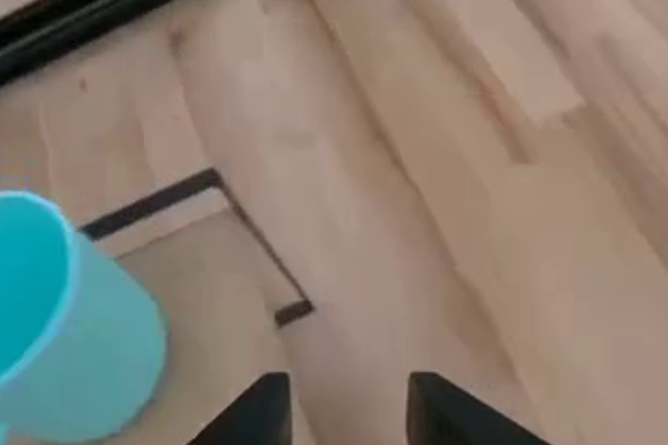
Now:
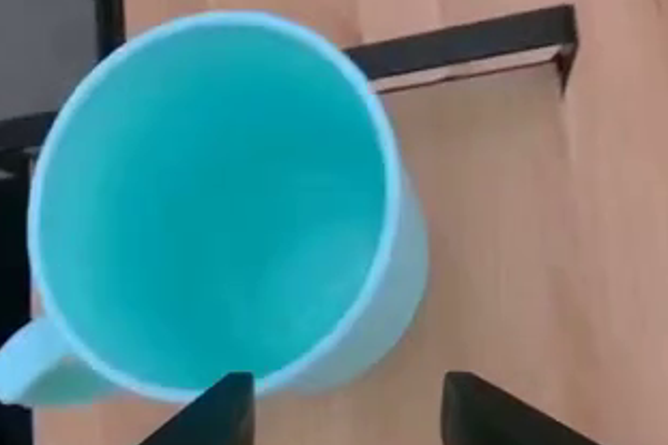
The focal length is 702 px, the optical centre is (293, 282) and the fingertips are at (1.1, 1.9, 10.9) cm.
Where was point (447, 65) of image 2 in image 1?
[145, 217]
